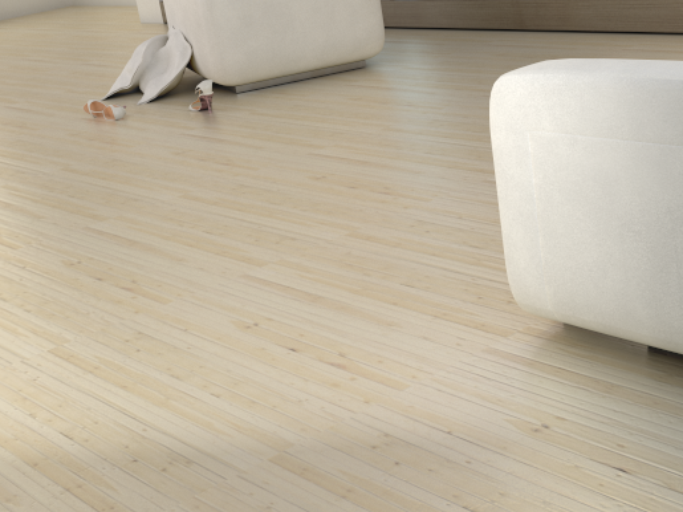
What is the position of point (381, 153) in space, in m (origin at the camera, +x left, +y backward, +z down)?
(-0.14, -4.12, -0.36)

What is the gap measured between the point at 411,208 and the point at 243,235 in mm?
494

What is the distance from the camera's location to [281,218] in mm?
3537

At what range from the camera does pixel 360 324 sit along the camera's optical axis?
2.63 m

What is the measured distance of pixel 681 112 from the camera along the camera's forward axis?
1.89 meters

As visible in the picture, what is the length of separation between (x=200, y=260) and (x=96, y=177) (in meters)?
1.33

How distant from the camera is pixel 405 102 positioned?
488 cm

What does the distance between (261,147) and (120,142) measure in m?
0.80

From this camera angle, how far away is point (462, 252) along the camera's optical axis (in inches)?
117

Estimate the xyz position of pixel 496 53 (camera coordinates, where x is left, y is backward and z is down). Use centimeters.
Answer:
(-75, -566, -97)

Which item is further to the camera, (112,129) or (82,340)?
(112,129)

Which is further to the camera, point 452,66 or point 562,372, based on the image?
point 452,66

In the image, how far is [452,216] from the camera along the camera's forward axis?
3.28 metres

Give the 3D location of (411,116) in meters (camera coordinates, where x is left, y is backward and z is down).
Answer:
(-0.28, -4.62, -0.55)

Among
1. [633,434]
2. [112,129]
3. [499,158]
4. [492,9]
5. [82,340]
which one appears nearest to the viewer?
[633,434]

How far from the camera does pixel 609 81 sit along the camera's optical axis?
1.99 m

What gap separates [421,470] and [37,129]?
4.04 m

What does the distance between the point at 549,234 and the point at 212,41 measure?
3.56 meters

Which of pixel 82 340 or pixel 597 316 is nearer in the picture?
pixel 597 316

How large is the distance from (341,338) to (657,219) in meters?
0.82

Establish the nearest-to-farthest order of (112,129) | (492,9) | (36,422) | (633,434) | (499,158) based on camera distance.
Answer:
(633,434) → (499,158) → (36,422) → (112,129) → (492,9)

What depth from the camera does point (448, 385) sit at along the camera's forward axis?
7.41 ft

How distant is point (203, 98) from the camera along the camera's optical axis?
532cm
